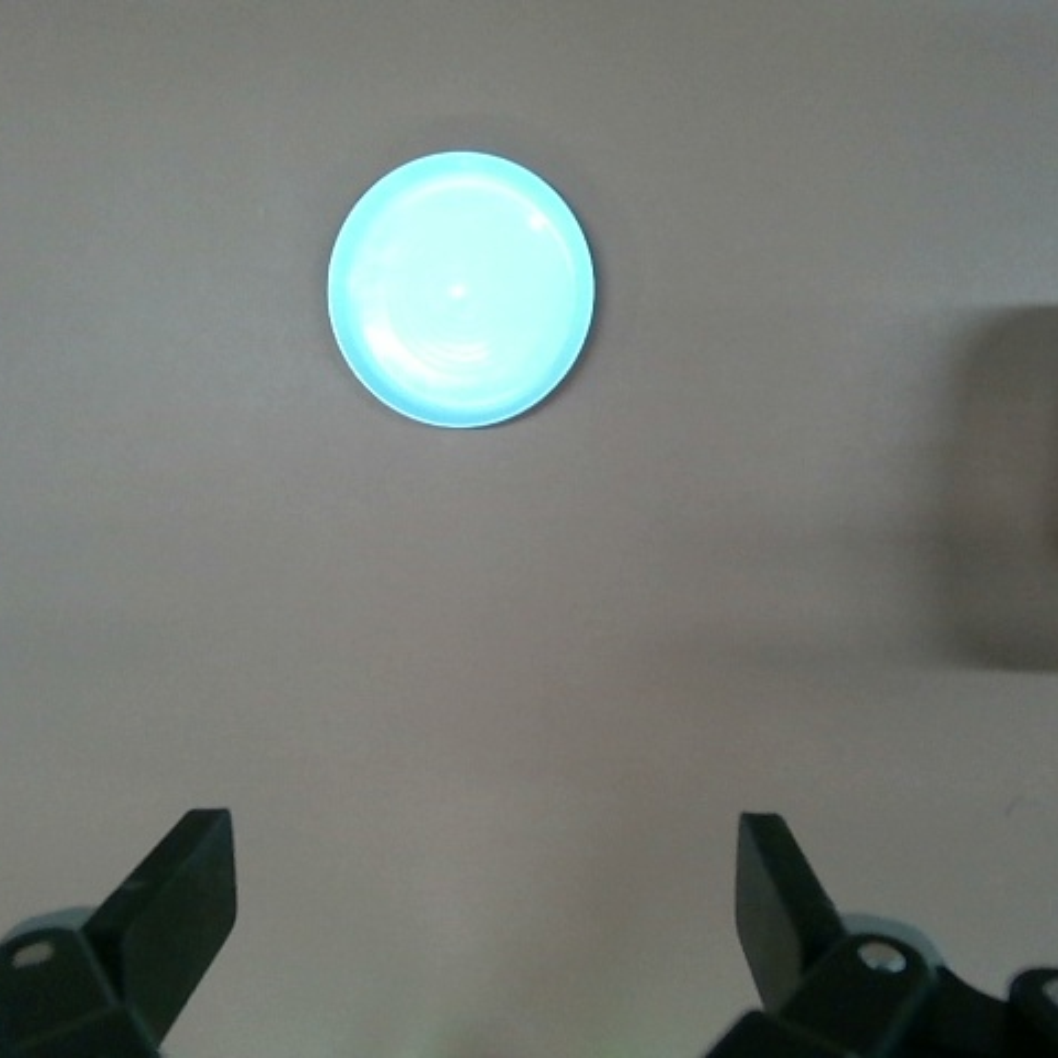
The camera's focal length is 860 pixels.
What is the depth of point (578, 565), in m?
0.623
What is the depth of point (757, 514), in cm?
61.0
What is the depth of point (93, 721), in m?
0.666
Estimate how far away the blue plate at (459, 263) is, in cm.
58.3
